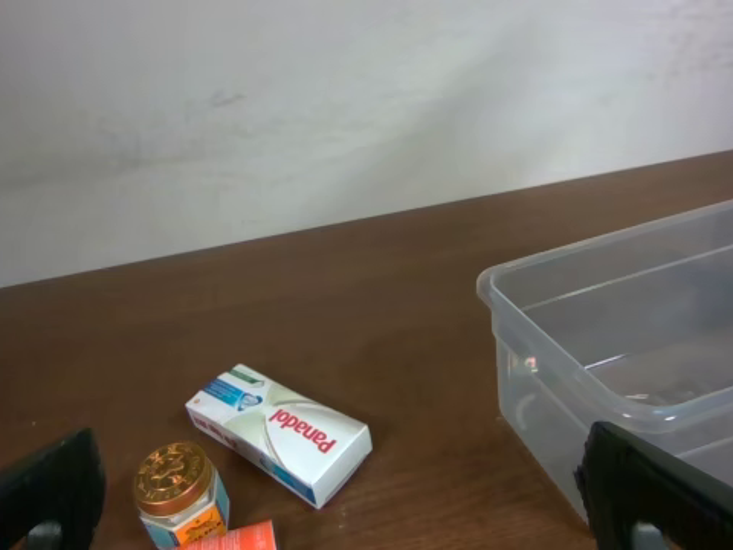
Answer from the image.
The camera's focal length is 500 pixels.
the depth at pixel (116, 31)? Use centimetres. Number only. 49
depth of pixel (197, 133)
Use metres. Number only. 0.55
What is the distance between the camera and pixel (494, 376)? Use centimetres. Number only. 36
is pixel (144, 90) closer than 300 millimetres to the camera No.
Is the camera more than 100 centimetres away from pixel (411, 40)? No.
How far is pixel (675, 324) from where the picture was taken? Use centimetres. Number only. 36
